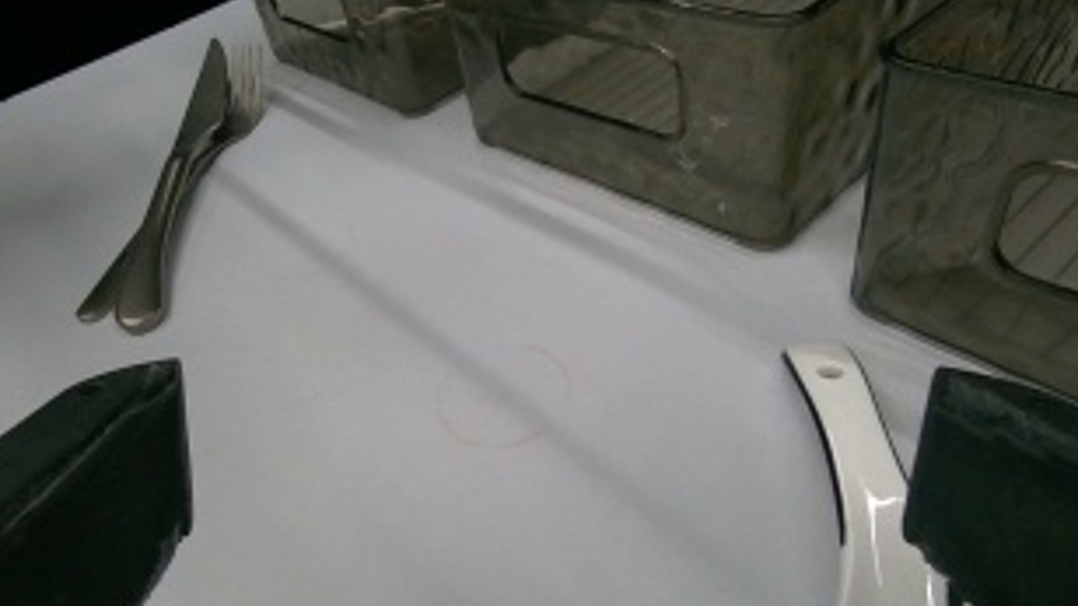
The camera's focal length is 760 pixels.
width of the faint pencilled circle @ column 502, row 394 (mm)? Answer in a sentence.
The faint pencilled circle @ column 502, row 394 measures 39 mm across.
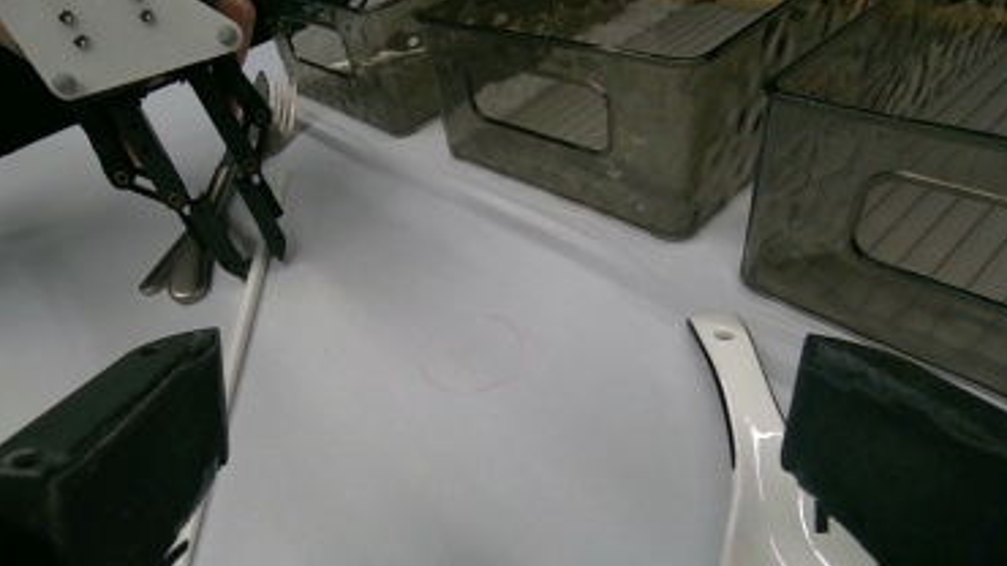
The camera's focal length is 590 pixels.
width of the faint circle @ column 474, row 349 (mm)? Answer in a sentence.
The faint circle @ column 474, row 349 measures 39 mm across.
